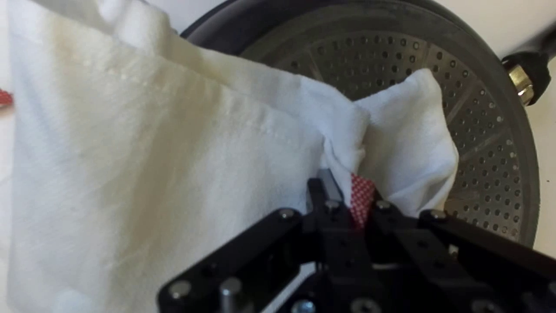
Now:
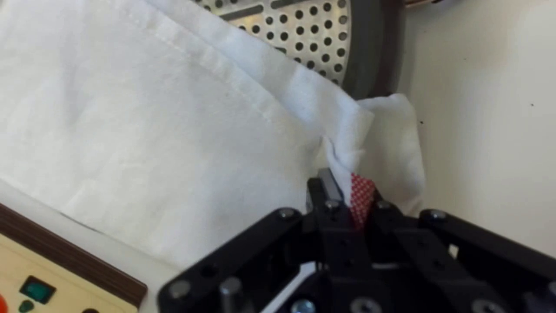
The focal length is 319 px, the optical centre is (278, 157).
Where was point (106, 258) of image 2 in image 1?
out of view
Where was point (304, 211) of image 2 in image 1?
moved
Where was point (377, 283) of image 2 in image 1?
on the gripper
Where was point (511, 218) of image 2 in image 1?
out of view
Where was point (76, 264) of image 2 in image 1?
out of view
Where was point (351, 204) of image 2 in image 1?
on the gripper
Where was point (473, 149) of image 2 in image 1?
out of view
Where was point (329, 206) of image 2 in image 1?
on the gripper
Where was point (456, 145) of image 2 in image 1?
out of view
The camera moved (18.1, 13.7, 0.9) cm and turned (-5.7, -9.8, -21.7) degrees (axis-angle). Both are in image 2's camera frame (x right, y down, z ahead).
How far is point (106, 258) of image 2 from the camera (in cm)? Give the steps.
In image 1: out of view, so can't triangulate
Depth ≈ 26.8 cm
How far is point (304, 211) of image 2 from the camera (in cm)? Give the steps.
In image 1: it moved, so can't triangulate
Depth ≈ 17.5 cm
